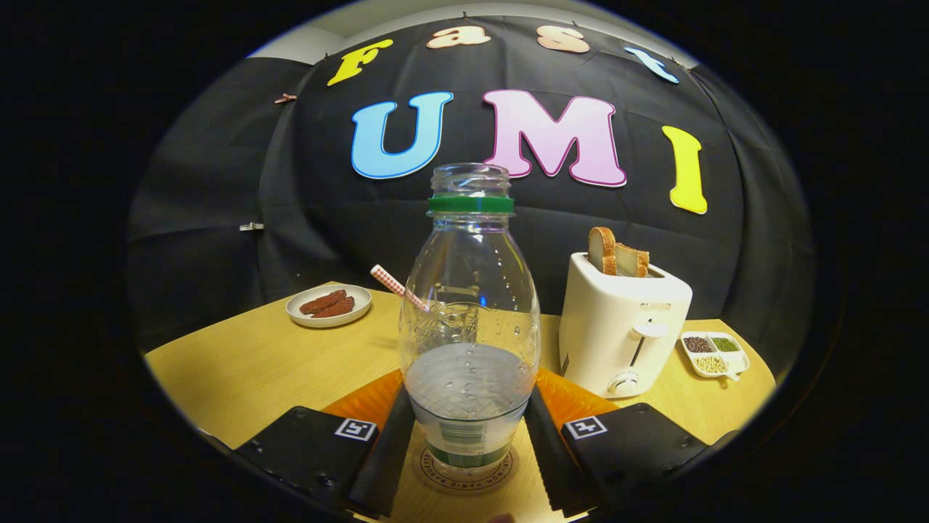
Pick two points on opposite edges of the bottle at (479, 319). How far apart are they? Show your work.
True size ≈ 5.6 cm
Endpoints: (400, 319), (539, 319)
Apparent size = 539 − 400 = 139 px
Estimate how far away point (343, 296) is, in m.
0.490
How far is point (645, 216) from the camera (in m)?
0.422
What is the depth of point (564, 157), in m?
0.438
